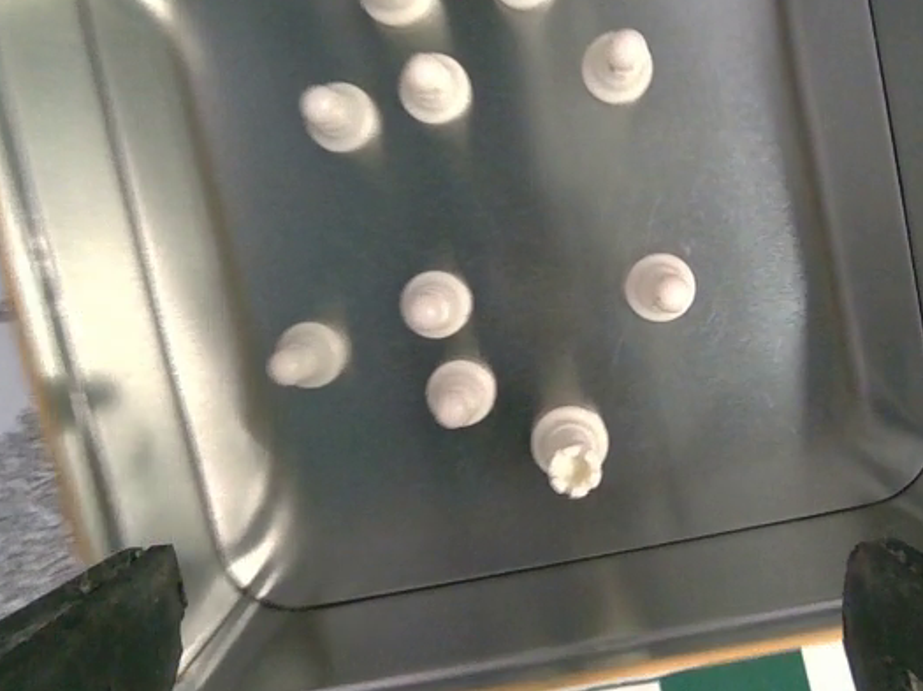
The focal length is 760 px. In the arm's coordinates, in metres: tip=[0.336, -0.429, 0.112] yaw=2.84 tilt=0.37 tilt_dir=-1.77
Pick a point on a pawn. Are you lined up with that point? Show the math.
Pawn: at (617, 57)
Where the gripper would land: (523, 424)
Error right in the image: about 0.023 m
Error up in the image: about 0.086 m
Image right, in the arm's axes = (cos(yaw), sin(yaw)) = (cos(2.84), sin(2.84)) = (-0.955, 0.297)
Image up, in the arm's axes = (-sin(yaw), cos(yaw)) = (-0.297, -0.955)
Move = error right * image right + error up * image up = 0.023 * (-0.955, 0.297) + 0.086 * (-0.297, -0.955) = (-0.048, -0.075) m
Goal = tip + move = (0.336, -0.429) + (-0.048, -0.075) = (0.288, -0.504) m
Length of the move = sqrt((-0.048)^2 + (-0.075)^2) = 0.089 m
Lined up (within 0.02 m)? 0.089 >= 0.02, so no
